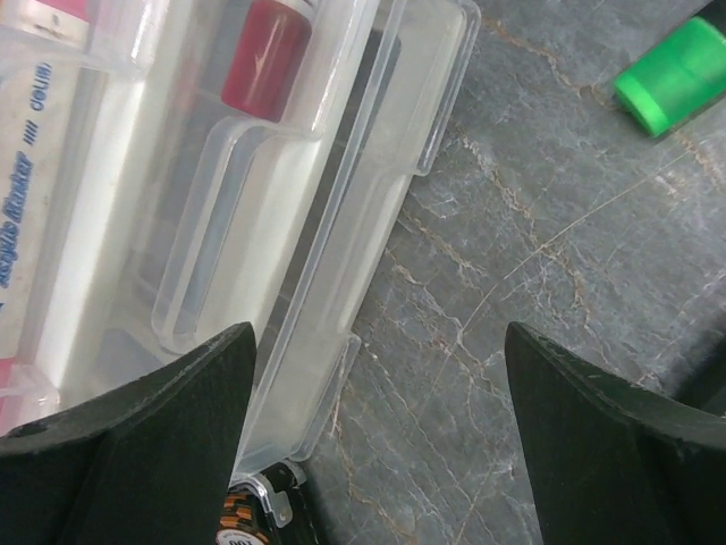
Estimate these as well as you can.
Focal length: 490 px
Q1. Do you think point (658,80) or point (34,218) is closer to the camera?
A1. Point (34,218)

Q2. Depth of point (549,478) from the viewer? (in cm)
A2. About 10.8 cm

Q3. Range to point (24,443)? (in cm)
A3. About 6.7 cm

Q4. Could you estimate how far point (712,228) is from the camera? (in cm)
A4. About 16.8 cm

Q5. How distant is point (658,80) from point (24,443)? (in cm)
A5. About 19.7 cm

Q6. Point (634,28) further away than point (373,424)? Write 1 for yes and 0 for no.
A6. 0

